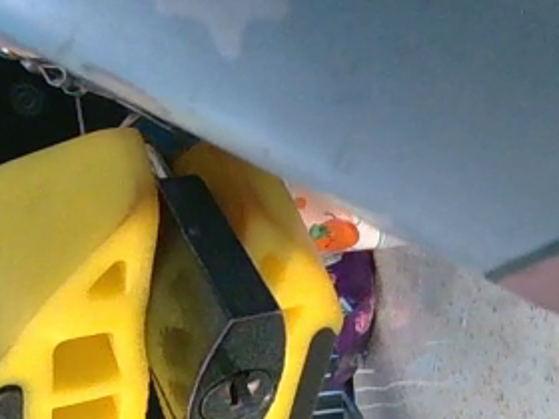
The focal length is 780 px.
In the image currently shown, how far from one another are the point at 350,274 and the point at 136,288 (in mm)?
432

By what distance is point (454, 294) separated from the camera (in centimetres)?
35.6

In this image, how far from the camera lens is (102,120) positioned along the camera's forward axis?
19.8 cm

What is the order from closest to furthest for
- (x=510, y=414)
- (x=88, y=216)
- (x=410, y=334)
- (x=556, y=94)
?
(x=556, y=94) → (x=88, y=216) → (x=510, y=414) → (x=410, y=334)

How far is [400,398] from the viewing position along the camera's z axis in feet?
1.637

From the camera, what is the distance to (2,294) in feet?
0.345

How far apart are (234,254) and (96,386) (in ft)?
0.097

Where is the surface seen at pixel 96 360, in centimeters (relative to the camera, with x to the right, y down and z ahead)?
(-2.6, 2.1, 11.1)

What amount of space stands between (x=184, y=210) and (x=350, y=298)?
1.400 feet

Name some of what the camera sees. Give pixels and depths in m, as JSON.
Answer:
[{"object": "dark padlock", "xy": [214, 328], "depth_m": 0.098}]

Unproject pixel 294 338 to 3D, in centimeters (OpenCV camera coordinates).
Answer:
(0.2, 2.1, 12.4)

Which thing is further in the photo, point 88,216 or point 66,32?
point 88,216

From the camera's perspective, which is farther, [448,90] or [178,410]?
[178,410]

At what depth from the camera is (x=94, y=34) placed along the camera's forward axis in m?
0.053

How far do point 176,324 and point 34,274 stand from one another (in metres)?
0.020

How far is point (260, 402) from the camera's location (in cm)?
11.0

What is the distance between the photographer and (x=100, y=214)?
103 millimetres

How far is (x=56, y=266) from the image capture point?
0.337ft
